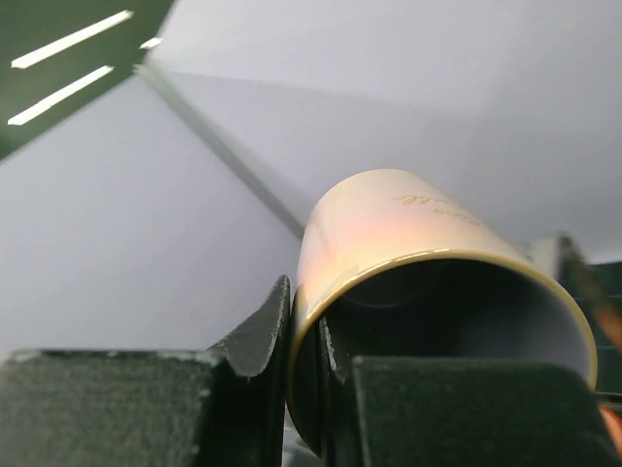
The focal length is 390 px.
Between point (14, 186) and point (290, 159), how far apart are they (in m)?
0.587

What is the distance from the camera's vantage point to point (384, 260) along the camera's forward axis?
0.092m

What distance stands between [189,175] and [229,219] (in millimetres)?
158

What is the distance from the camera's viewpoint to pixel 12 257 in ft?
2.312

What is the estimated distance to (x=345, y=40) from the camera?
0.702m

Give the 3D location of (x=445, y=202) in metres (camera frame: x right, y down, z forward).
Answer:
(0.044, -0.010, 0.125)

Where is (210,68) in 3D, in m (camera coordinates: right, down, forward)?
(-0.234, -0.385, 0.892)

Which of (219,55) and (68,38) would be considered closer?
(219,55)

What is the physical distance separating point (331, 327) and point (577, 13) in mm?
652

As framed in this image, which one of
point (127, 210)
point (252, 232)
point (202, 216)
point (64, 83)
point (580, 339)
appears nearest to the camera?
point (580, 339)

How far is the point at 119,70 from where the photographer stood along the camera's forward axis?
106.9 centimetres

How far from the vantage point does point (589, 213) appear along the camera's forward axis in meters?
0.727

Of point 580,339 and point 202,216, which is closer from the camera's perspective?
point 580,339

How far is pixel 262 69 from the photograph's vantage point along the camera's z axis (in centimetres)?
82.9

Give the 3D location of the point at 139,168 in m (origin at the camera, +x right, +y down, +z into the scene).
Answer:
(-0.406, -0.153, 0.903)

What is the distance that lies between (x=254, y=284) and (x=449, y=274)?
93.3 centimetres

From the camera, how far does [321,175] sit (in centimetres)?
97.9

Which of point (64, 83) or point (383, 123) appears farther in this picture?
point (64, 83)

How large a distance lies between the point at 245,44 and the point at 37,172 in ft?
1.617

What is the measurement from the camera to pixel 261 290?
1.087 metres

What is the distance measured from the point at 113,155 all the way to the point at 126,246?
20.8 centimetres

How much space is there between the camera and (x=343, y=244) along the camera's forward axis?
0.112 meters

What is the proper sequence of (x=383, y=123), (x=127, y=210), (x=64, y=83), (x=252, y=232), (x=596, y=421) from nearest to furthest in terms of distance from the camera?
(x=596, y=421), (x=383, y=123), (x=127, y=210), (x=252, y=232), (x=64, y=83)
